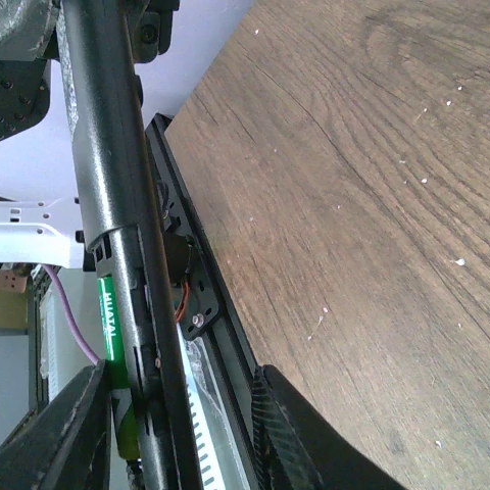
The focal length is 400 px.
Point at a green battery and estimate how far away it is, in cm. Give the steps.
Location: (121, 395)
Endpoints: (104, 278), (130, 460)
Size in pixels = sqrt((130 - 104)**2 + (460 - 278)**2) = 184 px
Physical size ~ 4.0 cm
Distance from the camera = focal length * physical size / size in pixels = 400 * 4.0 / 184 = 8.7 cm
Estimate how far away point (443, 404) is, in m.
0.257
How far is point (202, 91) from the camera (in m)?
0.590
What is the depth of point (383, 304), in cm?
30.4
